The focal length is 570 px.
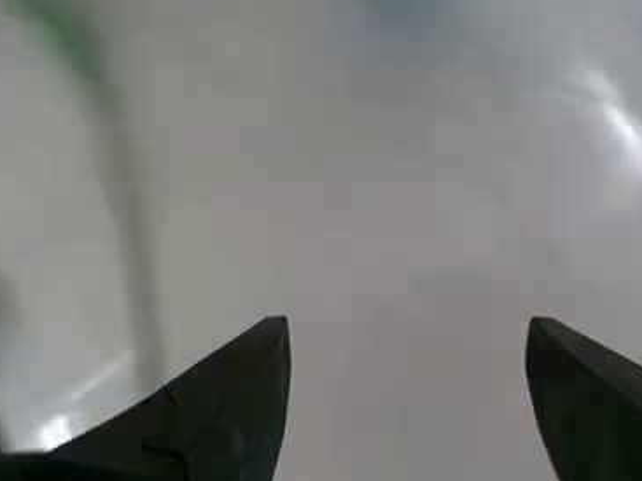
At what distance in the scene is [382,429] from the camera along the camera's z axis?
0.866ft

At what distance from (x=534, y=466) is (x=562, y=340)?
7.07 inches

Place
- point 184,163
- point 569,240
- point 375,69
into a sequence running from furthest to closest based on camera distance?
point 184,163, point 375,69, point 569,240

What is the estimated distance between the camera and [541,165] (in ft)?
0.792

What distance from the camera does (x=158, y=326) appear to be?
1.003ft

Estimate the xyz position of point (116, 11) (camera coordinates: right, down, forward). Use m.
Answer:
(-0.111, -0.126, 0.319)

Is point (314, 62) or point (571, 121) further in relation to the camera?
point (314, 62)

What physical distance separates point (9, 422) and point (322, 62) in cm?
26.9

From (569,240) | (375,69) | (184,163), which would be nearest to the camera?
(569,240)

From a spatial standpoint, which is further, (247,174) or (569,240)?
(247,174)

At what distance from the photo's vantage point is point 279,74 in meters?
0.285

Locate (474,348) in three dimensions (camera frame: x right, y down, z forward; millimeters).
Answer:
(70, 49, 250)

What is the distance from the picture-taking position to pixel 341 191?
0.273 metres

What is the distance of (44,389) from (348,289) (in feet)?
0.619

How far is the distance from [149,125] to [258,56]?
71 mm

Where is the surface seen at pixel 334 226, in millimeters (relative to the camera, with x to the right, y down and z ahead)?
(7, -7, 274)

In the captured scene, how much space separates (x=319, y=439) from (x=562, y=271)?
5.47 inches

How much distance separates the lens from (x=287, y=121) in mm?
283

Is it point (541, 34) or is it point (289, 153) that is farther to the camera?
point (289, 153)

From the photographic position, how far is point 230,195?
29.4 cm

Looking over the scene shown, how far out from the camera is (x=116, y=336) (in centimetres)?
31.5

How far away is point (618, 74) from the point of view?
23.1 cm

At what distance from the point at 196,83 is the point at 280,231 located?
0.091 metres
